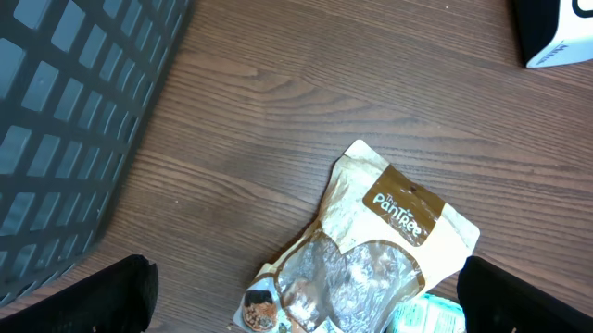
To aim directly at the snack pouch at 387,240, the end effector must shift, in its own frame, down.
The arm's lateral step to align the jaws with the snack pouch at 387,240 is 3.4 inches right.
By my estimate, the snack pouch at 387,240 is 11.3 inches from the camera.
